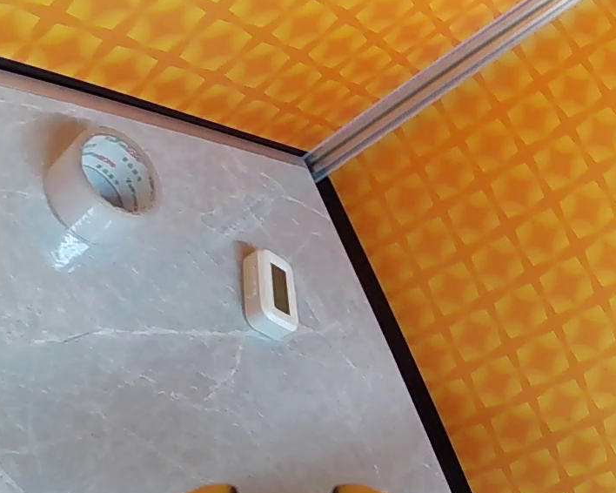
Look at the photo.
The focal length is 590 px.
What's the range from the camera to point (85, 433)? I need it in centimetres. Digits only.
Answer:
36.0
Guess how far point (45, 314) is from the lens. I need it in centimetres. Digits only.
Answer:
38.1
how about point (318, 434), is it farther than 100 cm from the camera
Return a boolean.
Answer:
false
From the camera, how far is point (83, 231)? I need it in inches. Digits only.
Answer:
17.2
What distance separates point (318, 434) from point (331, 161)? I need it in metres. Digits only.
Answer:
0.466
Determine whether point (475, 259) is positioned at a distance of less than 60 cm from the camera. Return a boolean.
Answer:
false
